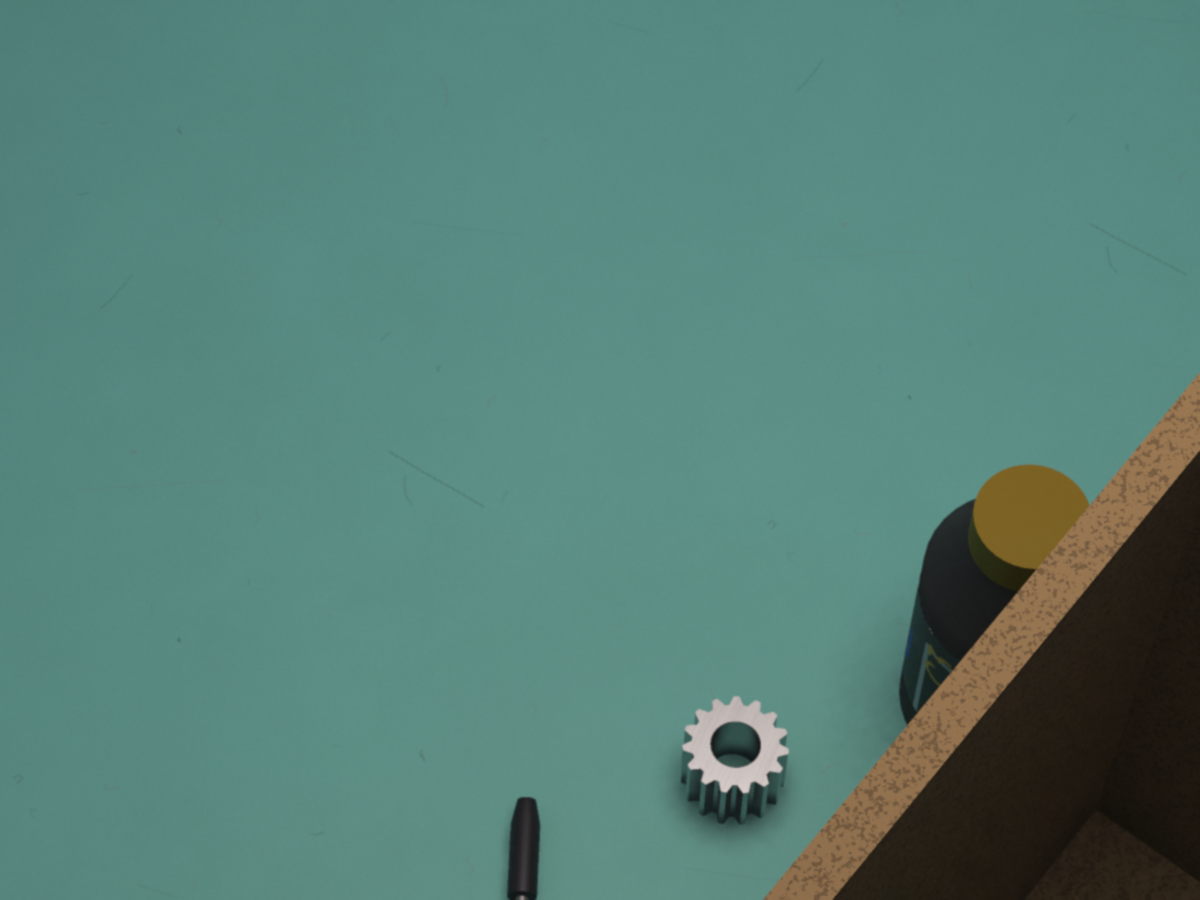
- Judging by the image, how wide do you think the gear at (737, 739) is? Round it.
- 3 centimetres
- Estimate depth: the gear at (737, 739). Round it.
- 92 centimetres
